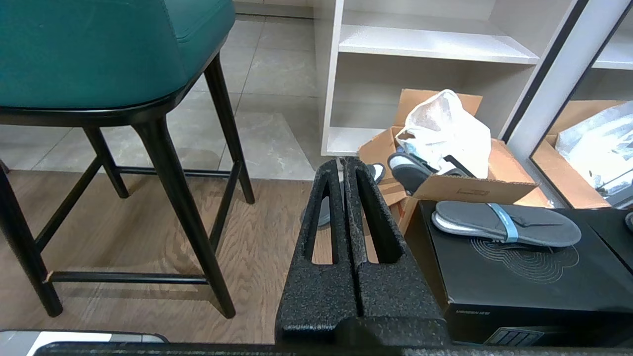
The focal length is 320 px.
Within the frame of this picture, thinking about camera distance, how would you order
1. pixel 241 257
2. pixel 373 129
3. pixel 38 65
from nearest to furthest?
1. pixel 38 65
2. pixel 241 257
3. pixel 373 129

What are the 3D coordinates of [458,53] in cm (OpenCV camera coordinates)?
(36.5, -32.9, 82.7)

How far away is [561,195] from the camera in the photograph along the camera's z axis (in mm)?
781

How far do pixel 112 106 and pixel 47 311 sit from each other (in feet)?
2.018

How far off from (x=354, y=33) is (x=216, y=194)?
0.634 meters

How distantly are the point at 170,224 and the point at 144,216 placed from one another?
3.50 inches

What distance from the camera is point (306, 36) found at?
211.8cm

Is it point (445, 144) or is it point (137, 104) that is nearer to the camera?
point (137, 104)

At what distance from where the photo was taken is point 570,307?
1.792ft

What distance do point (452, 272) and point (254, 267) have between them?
48.9 cm

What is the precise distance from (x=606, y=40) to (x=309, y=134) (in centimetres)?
90.8

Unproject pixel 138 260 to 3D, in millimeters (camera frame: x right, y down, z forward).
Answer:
(-471, 211, 830)

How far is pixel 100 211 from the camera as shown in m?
0.940

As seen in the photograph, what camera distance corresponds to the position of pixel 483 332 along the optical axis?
23.46 inches

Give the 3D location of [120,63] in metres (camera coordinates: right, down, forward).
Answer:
(-0.209, -0.124, 0.335)

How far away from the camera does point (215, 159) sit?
1.144m

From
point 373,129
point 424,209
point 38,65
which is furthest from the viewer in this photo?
point 373,129

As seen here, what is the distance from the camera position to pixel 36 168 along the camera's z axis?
1.043m

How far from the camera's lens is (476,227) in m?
0.616

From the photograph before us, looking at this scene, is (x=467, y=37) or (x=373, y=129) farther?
(x=373, y=129)

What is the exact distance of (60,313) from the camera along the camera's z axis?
71.9cm

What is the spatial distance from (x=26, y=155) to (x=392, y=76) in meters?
1.333

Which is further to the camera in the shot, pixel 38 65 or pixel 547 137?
pixel 547 137
